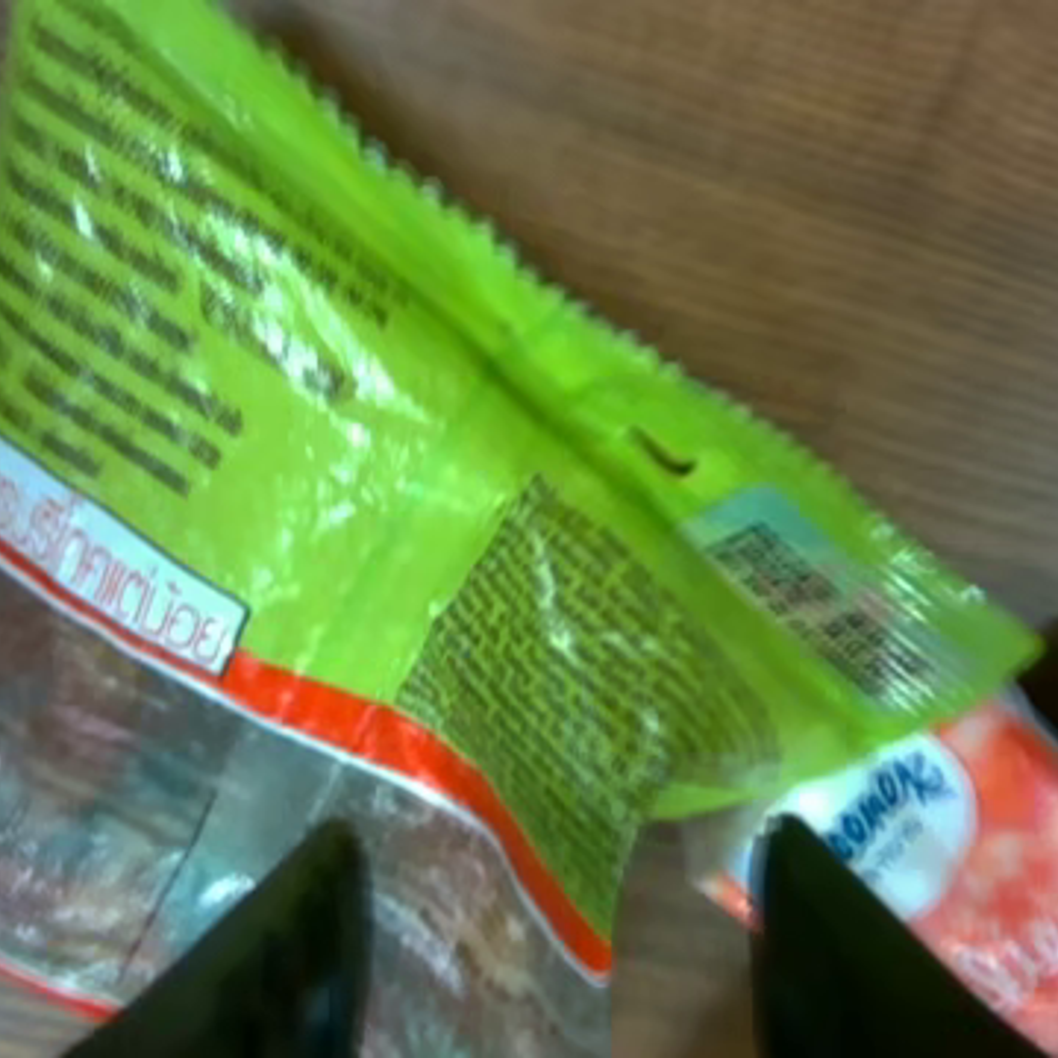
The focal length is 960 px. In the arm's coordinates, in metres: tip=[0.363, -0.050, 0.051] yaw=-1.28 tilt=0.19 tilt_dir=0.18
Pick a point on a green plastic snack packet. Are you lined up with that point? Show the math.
Green plastic snack packet: pixel (360, 559)
Going straight down, the gripper lands at: (554, 768)
Offset right in the image ≈ -0.023 m
Offset up in the image ≈ 0.026 m
Image right, in the arm's axes = (cos(yaw), sin(yaw)) = (cos(-1.28), sin(-1.28)) = (0.287, -0.958)
Image up, in the arm's axes = (-sin(yaw), cos(yaw)) = (0.958, 0.287)
Move = offset right × image right + offset up × image up = -0.023 × (0.287, -0.958) + 0.026 × (0.958, 0.287) = (0.018, 0.029) m
New position = tip + move = (0.363, -0.050) + (0.018, 0.029) = (0.381, -0.021) m
Length of the move = √(0.018² + 0.029²) = 0.034 m
Lined up (within 0.02 m)? 0.034 ≥ 0.02, so no
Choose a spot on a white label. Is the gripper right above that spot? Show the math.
White label: pixel (110, 571)
Going straight down, the gripper lands at: (554, 768)
Offset right in the image ≈ -0.054 m
Offset up in the image ≈ 0.021 m
Image right, in the arm's axes = (cos(yaw), sin(yaw)) = (cos(-1.28), sin(-1.28)) = (0.287, -0.958)
Image up, in the arm's axes = (-sin(yaw), cos(yaw)) = (0.958, 0.287)
Move = offset right × image right + offset up × image up = -0.054 × (0.287, -0.958) + 0.021 × (0.958, 0.287) = (0.005, 0.058) m
New position = tip + move = (0.363, -0.050) + (0.005, 0.058) = (0.368, 0.008) m
Length of the move = √(0.005² + 0.058²) = 0.058 m
Lined up (within 0.02 m)? 0.058 ≥ 0.02, so no
